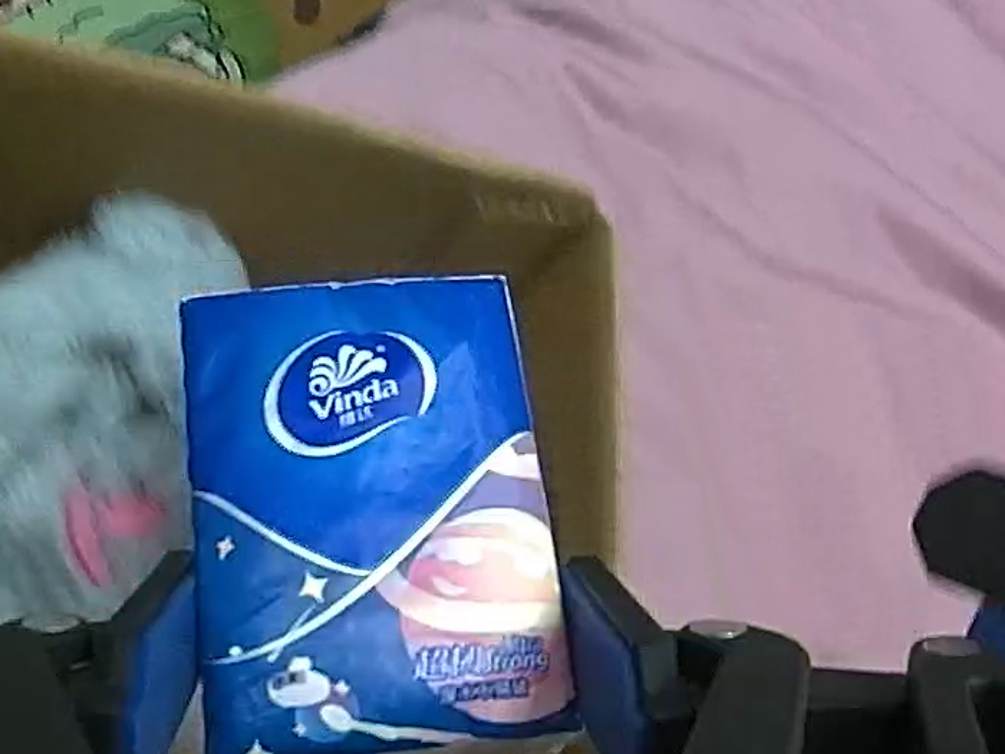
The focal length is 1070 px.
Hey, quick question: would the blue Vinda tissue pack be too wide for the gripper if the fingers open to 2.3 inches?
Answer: No
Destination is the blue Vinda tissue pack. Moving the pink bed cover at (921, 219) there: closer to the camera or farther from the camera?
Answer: closer
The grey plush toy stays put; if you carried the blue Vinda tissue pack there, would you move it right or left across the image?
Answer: left
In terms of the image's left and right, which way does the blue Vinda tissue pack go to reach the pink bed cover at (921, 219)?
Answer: right
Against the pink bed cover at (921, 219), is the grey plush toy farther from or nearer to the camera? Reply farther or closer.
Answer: closer
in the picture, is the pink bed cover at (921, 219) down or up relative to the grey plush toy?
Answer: up
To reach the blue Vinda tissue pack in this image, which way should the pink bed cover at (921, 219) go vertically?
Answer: down
